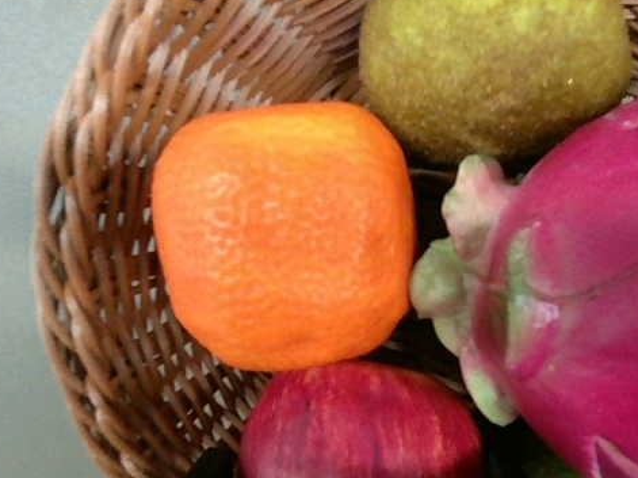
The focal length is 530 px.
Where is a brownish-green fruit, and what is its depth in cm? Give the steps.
Location: (489, 57)
Edge pixels: (359, 61), (630, 61)
Apparent size = 630 - 359 = 271 px
True size ≈ 6.6 cm
Depth = focal length × true size / apparent size = 530 × 6.6 / 271 = 12.9 cm
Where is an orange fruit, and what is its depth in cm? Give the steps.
Location: (281, 202)
Edge pixels: (269, 106), (303, 367)
Apparent size = √((303 - 269)² + (367 - 106)²) = 263 px
True size ≈ 6.3 cm
Depth = focal length × true size / apparent size = 530 × 6.3 / 263 = 12.7 cm
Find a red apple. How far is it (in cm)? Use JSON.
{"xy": [359, 470], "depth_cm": 12.3}
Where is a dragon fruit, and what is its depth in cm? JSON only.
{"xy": [625, 298], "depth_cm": 9.5}
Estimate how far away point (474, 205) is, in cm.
12.5
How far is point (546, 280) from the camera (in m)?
0.102
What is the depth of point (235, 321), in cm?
12.1
